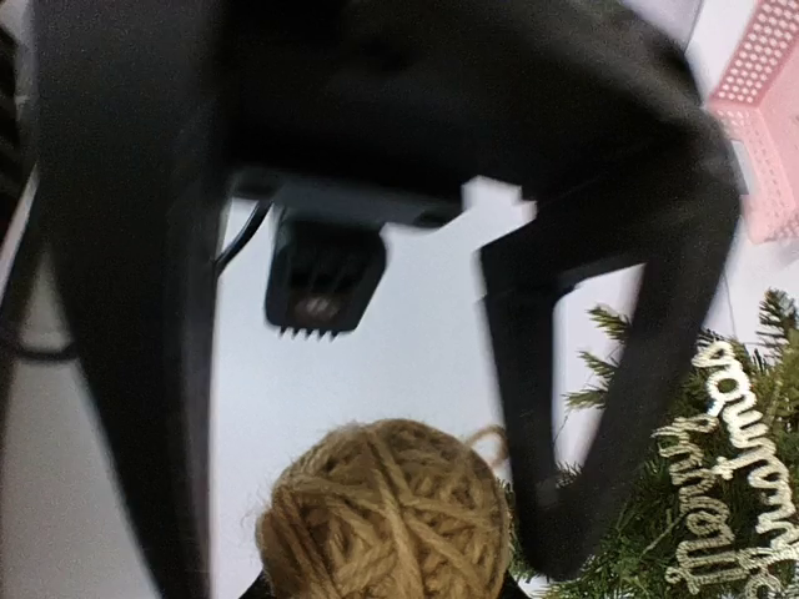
<question>Move the end effector until it points at the twine ball — how far in each direction, sideways and vertical? Report lengths in metres. Round it.</question>
<answer>right 0.00 and up 0.04</answer>
<question>distance camera the twine ball
Report lengths in metres. Round it.</question>
<answer>0.05</answer>
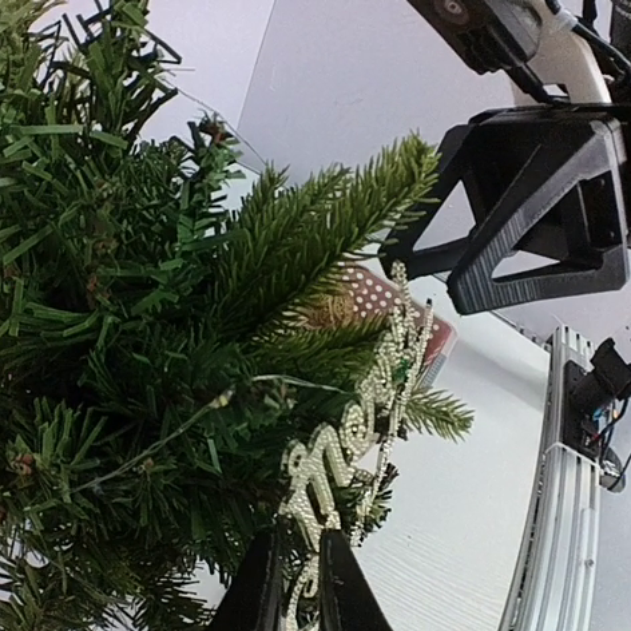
<question>Move the end effector until it points at the tree — how far in each direction, sideways and vertical? Report lengths in metres. Round it.</question>
<answer>left 0.04 and up 0.04</answer>
<question>distance camera the tree
Report lengths in metres. Round it.</question>
<answer>0.09</answer>
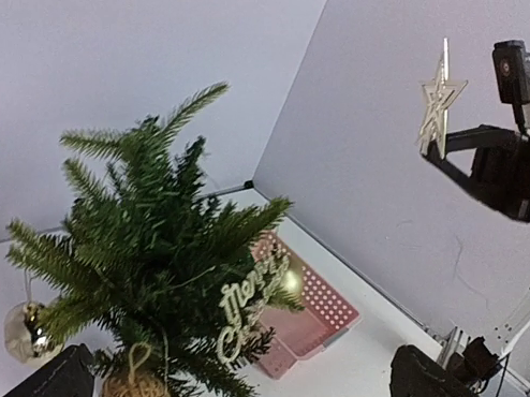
<question>Move the end effector until it points at the star — how far in each direction, sideways and vertical? Report lengths in metres. Round it.</question>
<answer>right 0.15 and up 0.02</answer>
<question>distance camera the star
Report lengths in metres. Round it.</question>
<answer>0.25</answer>
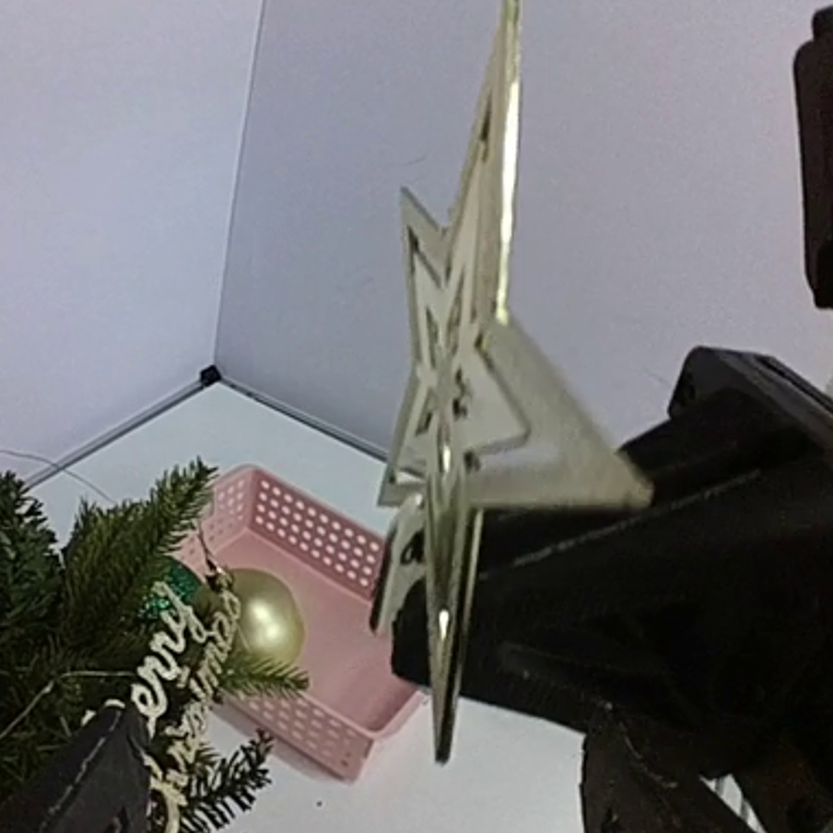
<question>Move the end effector until it points at the star — how far in each direction, sideways and vertical? Report lengths in metres. Round it.</question>
<answer>right 0.02 and up 0.04</answer>
<question>distance camera the star
Report lengths in metres. Round it.</question>
<answer>0.09</answer>
